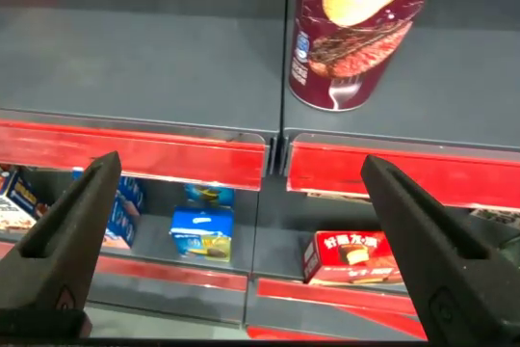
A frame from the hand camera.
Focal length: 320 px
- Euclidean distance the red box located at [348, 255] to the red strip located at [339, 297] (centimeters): 13
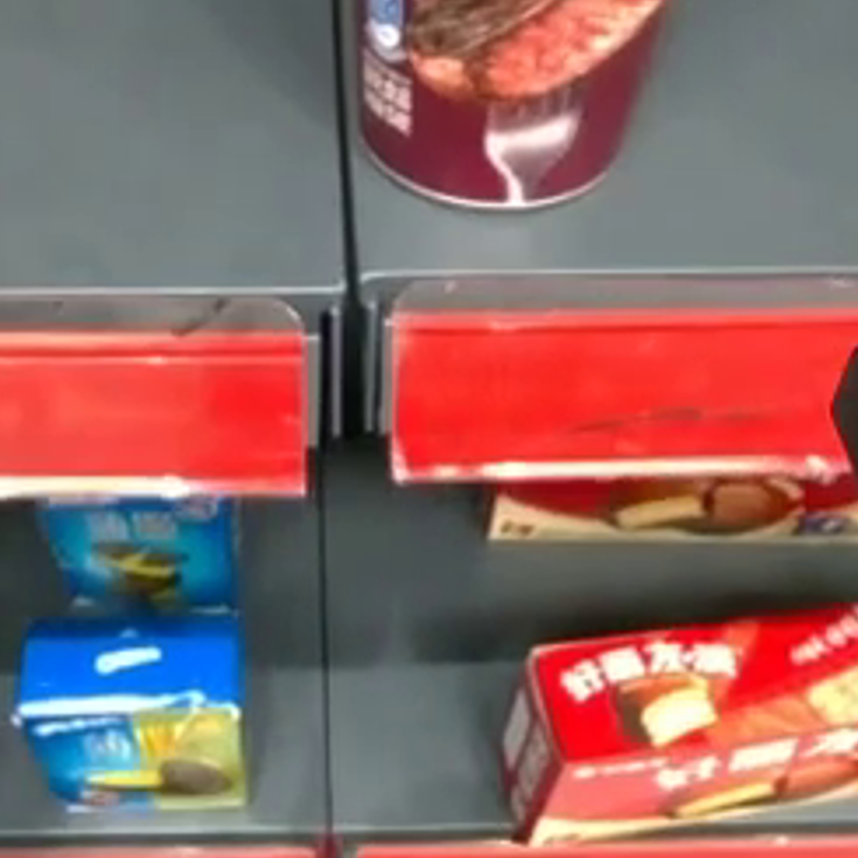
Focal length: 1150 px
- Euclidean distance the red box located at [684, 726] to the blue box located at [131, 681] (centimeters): 24
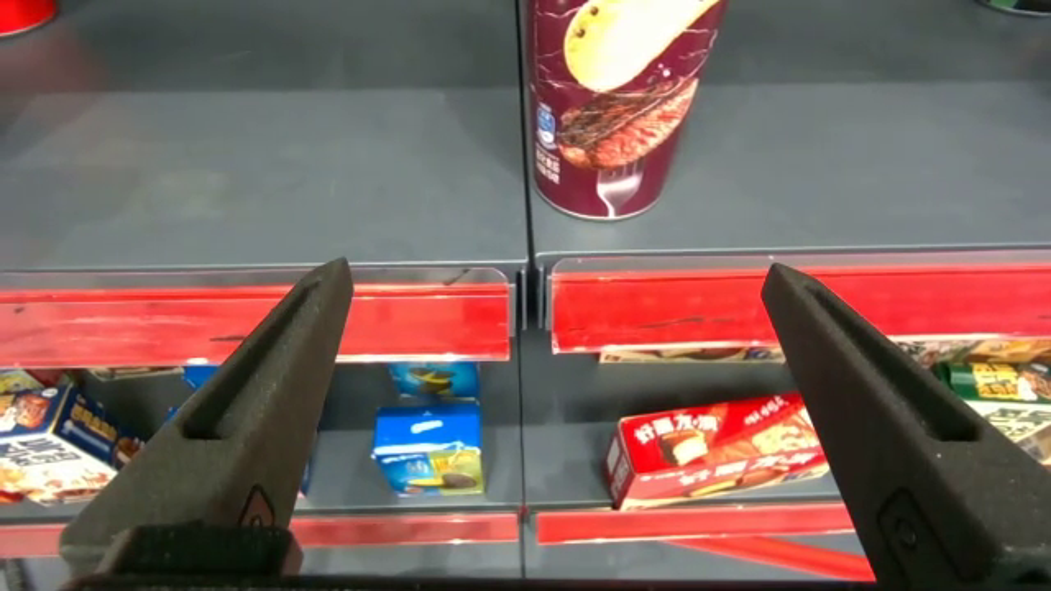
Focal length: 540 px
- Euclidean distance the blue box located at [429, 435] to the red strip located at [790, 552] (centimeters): 64
